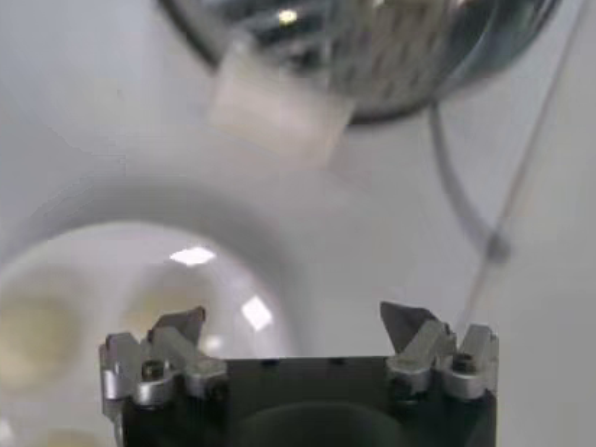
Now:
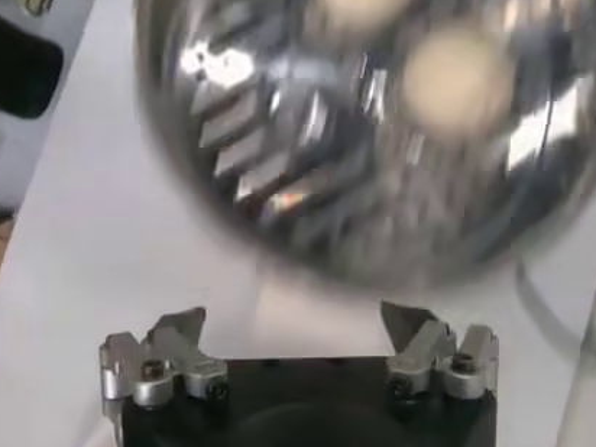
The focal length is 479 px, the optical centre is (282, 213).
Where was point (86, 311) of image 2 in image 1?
[10, 148]
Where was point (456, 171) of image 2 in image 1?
[414, 26]
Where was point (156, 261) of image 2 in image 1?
[96, 107]
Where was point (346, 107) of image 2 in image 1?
out of view
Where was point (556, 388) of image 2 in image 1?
[462, 282]
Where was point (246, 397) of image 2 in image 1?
on the gripper
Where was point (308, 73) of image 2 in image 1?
out of view
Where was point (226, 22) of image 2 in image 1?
out of view
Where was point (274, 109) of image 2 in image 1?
out of view
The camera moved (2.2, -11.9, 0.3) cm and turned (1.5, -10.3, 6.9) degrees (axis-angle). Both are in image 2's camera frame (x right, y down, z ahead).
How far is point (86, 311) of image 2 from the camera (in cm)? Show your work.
Same point in image 1: (10, 148)
Lens distortion: small
With the camera's turn undone = (10, 148) rotated by (-1.5, 10.3, -6.9) degrees = (110, 191)
Parallax in y = 191 − 311 = -120 px
Pixels from centre = 191 − 213 = -22 px
Depth = (focal length × move down − pixels from centre × move ahead) / parallax = (479 × (-11.9) − (-22) × 0.3) / (-120) = (-5700.1 − (-6.6)) / (-120) = -5693.5 / (-120) = 47.4 cm
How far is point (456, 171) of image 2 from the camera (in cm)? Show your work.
Same point in image 1: (414, 26)
Lens distortion: small
With the camera's turn undone = (414, 26) rotated by (-1.5, 10.3, -6.9) degrees = (486, 8)
Parallax in y = 8 − 171 = -163 px
Pixels from centre = 8 − 213 = -205 px
Depth = (focal length × move down − pixels from centre × move ahead) / parallax = (479 × (-11.9) − (-205) × 0.3) / (-163) = (-5700.1 − (-61.5)) / (-163) = -5638.6 / (-163) = 34.6 cm
